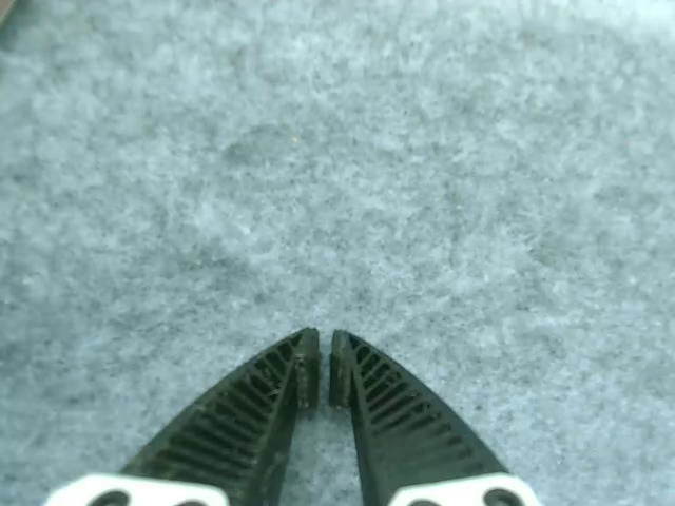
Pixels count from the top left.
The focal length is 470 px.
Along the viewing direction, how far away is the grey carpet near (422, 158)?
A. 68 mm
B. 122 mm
B.

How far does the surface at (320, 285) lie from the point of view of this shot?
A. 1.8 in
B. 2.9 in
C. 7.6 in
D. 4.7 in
D.

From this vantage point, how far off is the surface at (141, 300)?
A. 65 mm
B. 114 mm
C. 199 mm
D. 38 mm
B.

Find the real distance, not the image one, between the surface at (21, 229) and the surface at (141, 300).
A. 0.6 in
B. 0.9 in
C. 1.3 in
C.

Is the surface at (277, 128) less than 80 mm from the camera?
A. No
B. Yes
A.

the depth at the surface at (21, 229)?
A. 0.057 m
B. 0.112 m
B.

